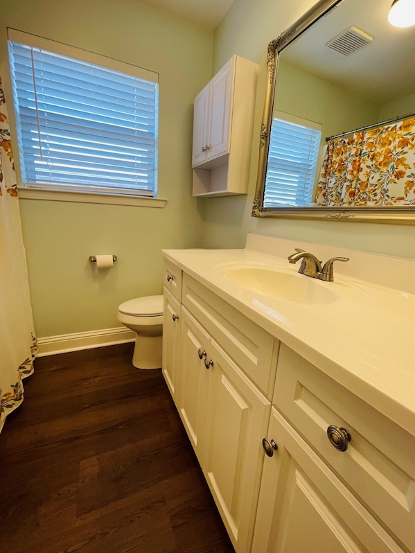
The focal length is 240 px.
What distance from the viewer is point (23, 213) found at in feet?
5.10

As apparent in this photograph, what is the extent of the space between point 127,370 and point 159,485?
2.67 ft

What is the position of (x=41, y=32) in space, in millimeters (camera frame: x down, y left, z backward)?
(-1464, 999, -1384)

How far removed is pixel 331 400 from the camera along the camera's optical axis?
1.34 feet

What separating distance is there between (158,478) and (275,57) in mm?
2057

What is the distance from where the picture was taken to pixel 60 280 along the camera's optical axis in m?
1.75

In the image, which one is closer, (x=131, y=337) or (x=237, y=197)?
(x=237, y=197)

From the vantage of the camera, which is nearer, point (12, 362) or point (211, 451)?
point (211, 451)

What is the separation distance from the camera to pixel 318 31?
3.18 feet

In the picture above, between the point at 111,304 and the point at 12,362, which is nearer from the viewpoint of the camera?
the point at 12,362

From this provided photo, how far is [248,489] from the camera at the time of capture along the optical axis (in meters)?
0.64

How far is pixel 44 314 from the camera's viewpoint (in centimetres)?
176

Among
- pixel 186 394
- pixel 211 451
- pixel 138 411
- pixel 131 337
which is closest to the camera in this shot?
pixel 211 451

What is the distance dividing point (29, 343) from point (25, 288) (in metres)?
0.36

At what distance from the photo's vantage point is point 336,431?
400mm

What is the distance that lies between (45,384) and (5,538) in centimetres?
81

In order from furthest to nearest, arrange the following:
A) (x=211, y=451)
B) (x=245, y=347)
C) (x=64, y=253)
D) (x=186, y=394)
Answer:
(x=64, y=253) > (x=186, y=394) > (x=211, y=451) > (x=245, y=347)

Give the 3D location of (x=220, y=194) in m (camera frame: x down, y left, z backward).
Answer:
(-0.57, -0.09, -1.62)

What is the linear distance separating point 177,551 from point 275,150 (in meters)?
1.71

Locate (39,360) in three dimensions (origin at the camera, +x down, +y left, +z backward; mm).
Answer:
(610, 1221, -1748)

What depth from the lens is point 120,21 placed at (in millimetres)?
1516

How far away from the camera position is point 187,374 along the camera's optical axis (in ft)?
3.50

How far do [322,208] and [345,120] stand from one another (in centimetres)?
33
